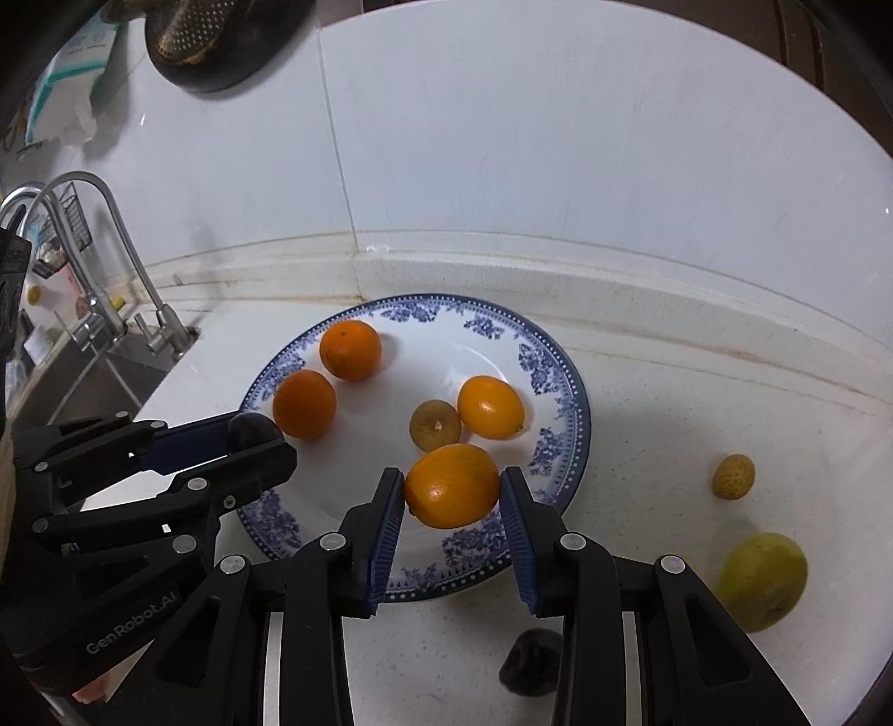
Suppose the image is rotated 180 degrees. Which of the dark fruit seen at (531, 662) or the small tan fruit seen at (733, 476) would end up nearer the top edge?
The dark fruit

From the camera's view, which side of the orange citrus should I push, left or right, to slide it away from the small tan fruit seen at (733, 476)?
Right

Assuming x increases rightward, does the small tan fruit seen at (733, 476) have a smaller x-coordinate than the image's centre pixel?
No

